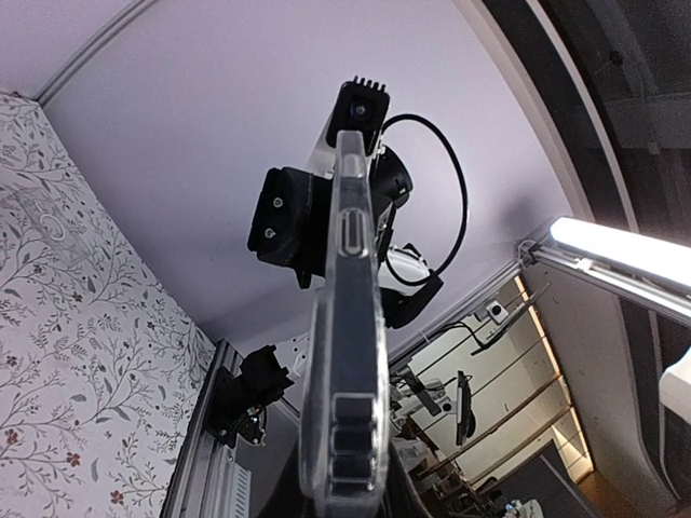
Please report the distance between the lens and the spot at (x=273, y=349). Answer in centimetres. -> The spot at (x=273, y=349) appears at a camera distance of 60 centimeters.
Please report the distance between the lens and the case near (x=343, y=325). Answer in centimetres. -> The case near (x=343, y=325) appears at a camera distance of 7 centimeters.
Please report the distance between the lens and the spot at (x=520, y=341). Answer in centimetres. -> The spot at (x=520, y=341) appears at a camera distance of 448 centimeters.
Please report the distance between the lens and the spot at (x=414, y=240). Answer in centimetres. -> The spot at (x=414, y=240) appears at a camera distance of 84 centimeters.
